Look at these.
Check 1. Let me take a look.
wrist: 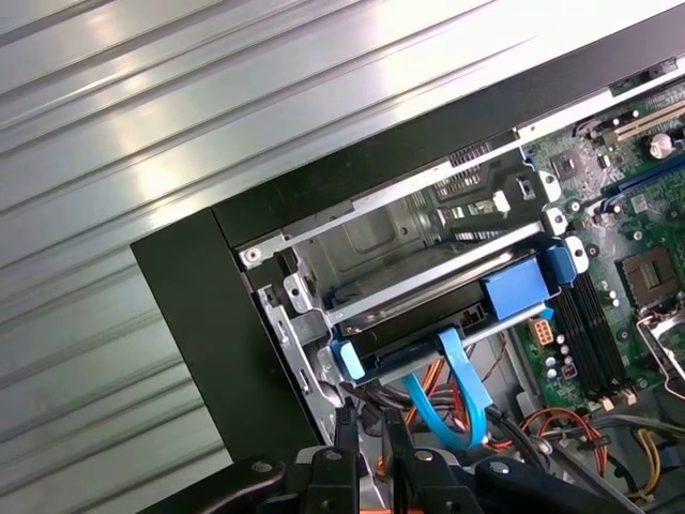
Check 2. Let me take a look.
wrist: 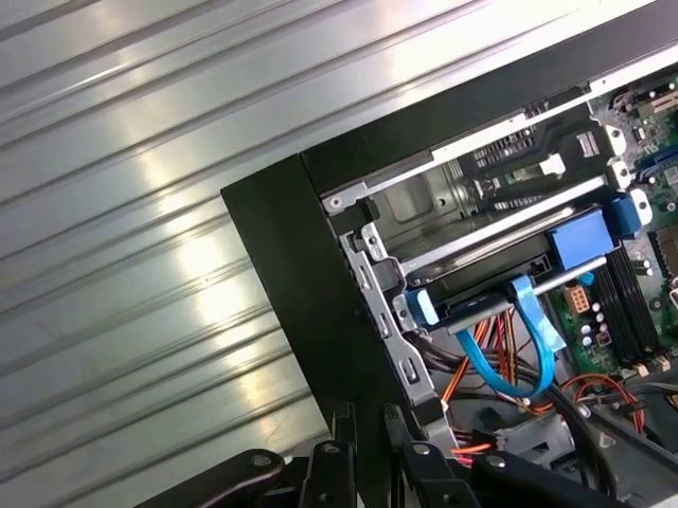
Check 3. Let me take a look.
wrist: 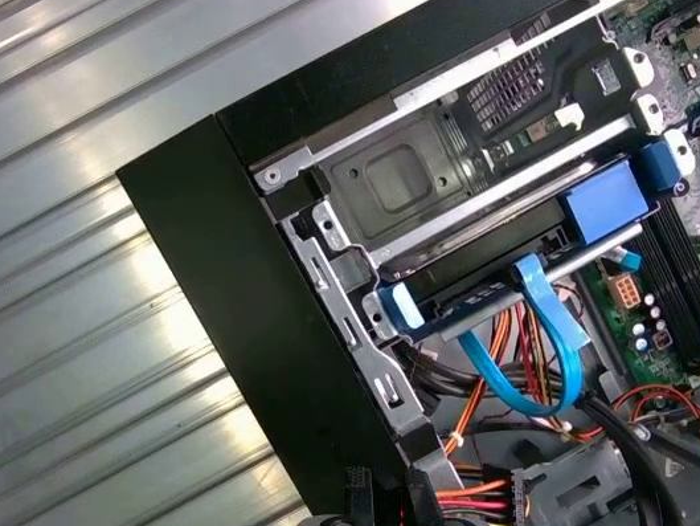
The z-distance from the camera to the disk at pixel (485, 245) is 0.189 m.
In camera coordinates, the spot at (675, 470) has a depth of 0.282 m.
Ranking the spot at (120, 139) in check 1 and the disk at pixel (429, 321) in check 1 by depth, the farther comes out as the spot at (120, 139) in check 1.
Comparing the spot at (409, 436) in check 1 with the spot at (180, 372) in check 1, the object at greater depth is the spot at (180, 372) in check 1.
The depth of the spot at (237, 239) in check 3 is 0.163 m.
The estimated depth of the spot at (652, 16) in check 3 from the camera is 0.330 m.
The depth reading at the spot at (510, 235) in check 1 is 0.194 m.
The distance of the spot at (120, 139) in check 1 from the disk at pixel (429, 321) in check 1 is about 0.283 m.
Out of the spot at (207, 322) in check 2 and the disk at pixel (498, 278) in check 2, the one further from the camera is the spot at (207, 322) in check 2.
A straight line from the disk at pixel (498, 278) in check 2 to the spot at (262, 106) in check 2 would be 0.237 m long.
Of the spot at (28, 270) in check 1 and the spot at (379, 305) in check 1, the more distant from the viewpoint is the spot at (28, 270) in check 1.
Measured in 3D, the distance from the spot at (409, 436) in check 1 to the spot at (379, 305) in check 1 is 0.075 m.
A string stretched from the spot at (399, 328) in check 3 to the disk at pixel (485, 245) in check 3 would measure 0.043 m.
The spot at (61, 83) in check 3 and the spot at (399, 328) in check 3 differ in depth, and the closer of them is the spot at (399, 328) in check 3.
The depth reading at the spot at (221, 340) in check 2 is 0.345 m.
